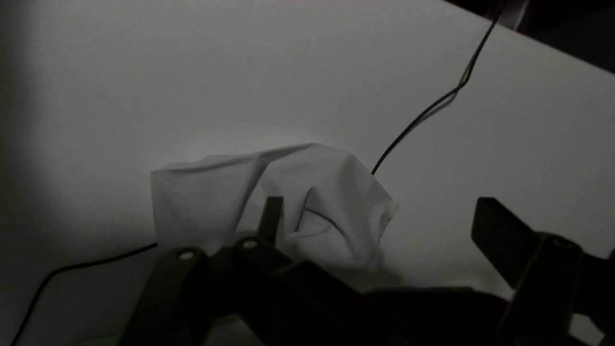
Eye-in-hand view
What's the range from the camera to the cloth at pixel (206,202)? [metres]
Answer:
Approx. 0.343 m.
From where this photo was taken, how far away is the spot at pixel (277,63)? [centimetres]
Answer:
Approx. 33.7 cm.
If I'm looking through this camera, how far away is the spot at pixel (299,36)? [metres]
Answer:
Approx. 0.334 m.
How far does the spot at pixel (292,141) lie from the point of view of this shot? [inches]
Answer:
Approx. 14.5 in.
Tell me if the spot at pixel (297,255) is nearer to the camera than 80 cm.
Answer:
Yes.
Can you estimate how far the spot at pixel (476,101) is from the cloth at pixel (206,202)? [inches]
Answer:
Approx. 13.0 in.
